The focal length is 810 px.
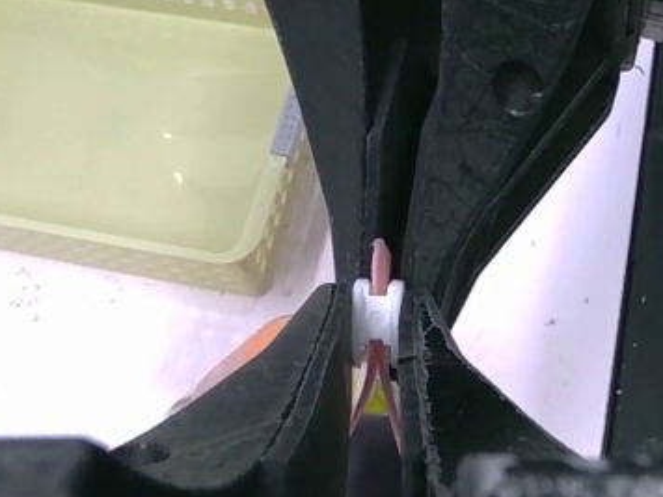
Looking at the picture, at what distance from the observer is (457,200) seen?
0.137 metres

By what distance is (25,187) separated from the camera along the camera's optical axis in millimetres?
537

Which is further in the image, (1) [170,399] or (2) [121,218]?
(2) [121,218]

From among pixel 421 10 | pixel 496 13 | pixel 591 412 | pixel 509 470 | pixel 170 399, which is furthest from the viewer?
pixel 170 399

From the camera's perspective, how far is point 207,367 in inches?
18.79

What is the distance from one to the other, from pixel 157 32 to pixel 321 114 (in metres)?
0.468

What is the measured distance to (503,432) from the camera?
3.18 inches

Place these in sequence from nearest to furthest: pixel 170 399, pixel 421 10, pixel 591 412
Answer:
pixel 421 10 < pixel 591 412 < pixel 170 399

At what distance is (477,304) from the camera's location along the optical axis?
1.544 feet

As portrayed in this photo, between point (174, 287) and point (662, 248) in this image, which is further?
point (174, 287)

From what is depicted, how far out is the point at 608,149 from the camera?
1.632 ft

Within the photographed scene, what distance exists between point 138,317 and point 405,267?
36.8 cm

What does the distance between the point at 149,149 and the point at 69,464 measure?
519mm

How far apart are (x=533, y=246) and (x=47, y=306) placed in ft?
0.972

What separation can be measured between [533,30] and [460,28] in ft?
0.035

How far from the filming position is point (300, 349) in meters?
0.111

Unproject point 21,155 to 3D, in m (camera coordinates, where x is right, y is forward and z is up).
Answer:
(-0.202, 0.547, 0.062)

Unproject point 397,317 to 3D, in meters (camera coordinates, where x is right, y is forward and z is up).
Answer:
(0.011, 0.136, -0.011)

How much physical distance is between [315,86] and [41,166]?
1.467ft

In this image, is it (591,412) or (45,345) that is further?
(45,345)

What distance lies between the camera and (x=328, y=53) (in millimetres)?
128

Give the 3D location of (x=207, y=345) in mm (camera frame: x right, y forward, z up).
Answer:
(-71, 483, -56)

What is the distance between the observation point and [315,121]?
0.141 meters
